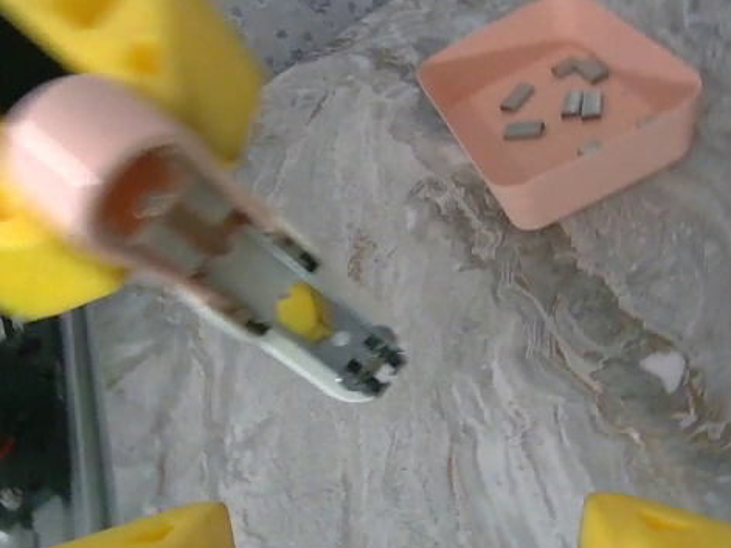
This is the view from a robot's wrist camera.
Which is further into the scene, point column 526, row 114 or point column 348, row 440? Use a full sentence.
=> Comparing point column 348, row 440 and point column 526, row 114, the more distant object is point column 526, row 114.
Which is further into the scene, point column 62, row 345 or point column 665, row 275? Use a full sentence.
=> Comparing point column 665, row 275 and point column 62, row 345, the more distant object is point column 62, row 345.
At what distance from the camera does point column 353, row 432 appear? (in m) Use a full sentence.
=> The camera sees point column 353, row 432 at a depth of 0.329 metres.
the depth at point column 480, row 336? (in m) Use a full sentence.
=> Point column 480, row 336 appears at a camera distance of 0.333 metres.
From this vantage point, how far off is point column 373, row 430? (in m) Use a full sentence.
=> In this image, the depth of point column 373, row 430 is roughly 0.324 metres.
